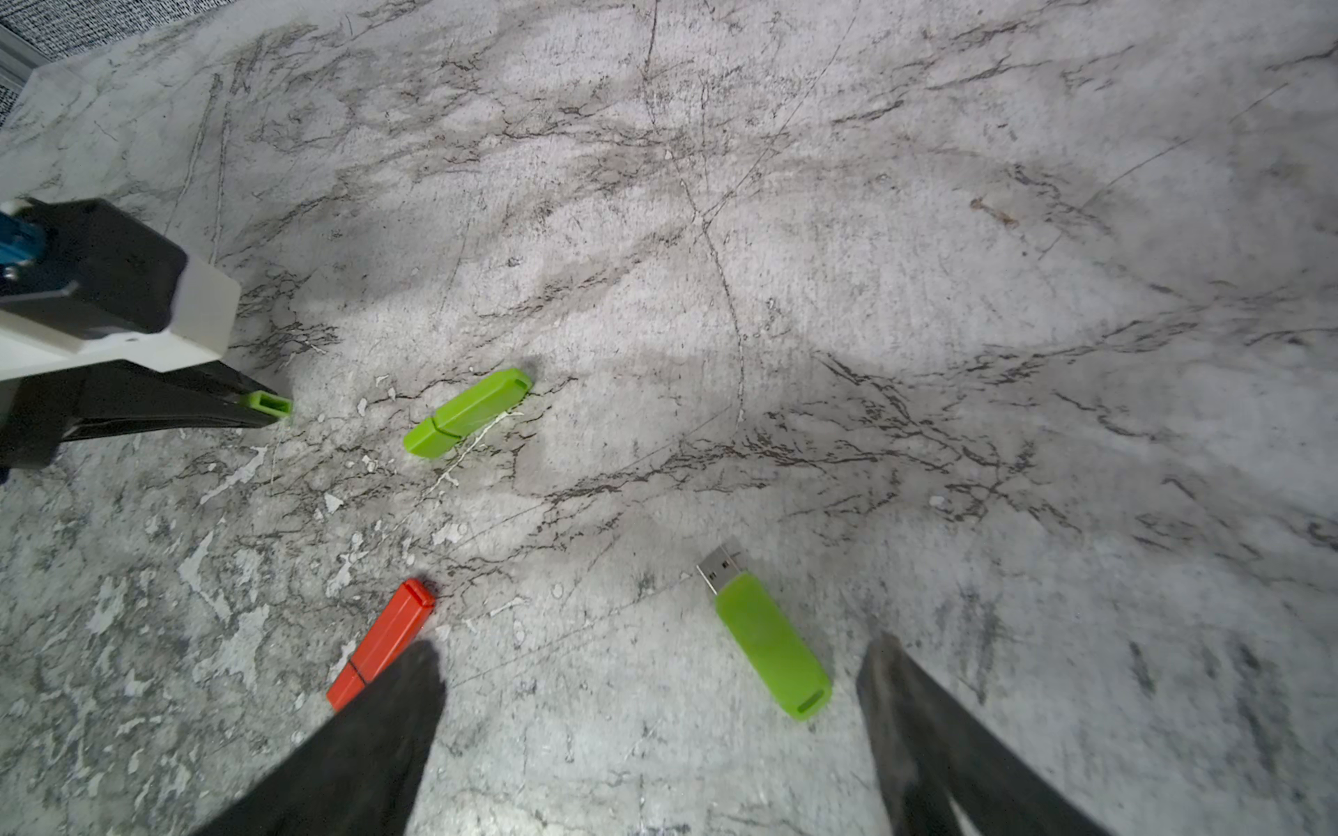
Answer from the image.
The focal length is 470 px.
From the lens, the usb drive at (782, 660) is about 6.3 inches away.
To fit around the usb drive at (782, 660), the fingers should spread 0.7 inches.
